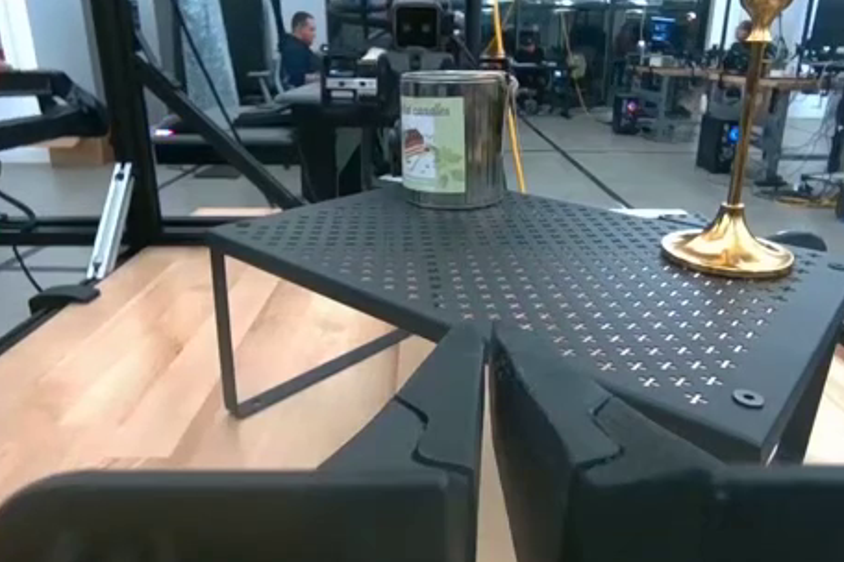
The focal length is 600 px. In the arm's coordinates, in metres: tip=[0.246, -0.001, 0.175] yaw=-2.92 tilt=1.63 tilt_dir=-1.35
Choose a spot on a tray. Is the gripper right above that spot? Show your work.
Tray: pixel (585, 294)
Going straight down, the gripper lands: below the picture
Gap right in the picture ~ 0.064 m
Gap up in the picture ~ 0.167 m
Picture right, in the arm's axes = (cos(yaw), sin(yaw)) = (cos(-2.92), sin(-2.92)) = (-0.976, -0.220)
Picture up, in the arm's axes = (-sin(yaw), cos(yaw)) = (0.220, -0.976)
Move = gap right * picture right + gap up * picture up = 0.064 * (-0.976, -0.220) + 0.167 * (0.220, -0.976) = (-0.026, -0.177) m
New position = tip + move = (0.246, -0.001) + (-0.026, -0.177) = (0.220, -0.178) m
Distance to move = sqrt((-0.026)**2 + (-0.177)**2) = 0.179 m
Lined up (within 0.02 m)? 0.179 >= 0.02, so no
